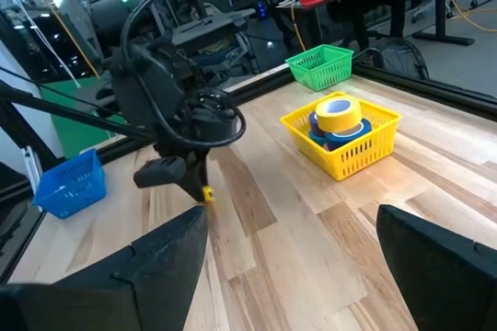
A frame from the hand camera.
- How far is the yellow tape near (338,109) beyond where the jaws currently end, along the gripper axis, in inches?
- Close to 12.7in.
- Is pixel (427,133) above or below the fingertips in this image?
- Pixel (427,133) appears above the fingertips in the image.
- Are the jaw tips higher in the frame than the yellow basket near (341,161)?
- No.
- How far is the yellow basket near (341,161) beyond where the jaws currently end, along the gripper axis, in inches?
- Close to 10.1in.
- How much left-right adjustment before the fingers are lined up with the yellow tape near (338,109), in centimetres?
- Roughly 8.7cm right.
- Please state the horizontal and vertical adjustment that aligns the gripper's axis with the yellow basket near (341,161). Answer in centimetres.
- The gripper should go 8.1cm right and 7.0cm down.
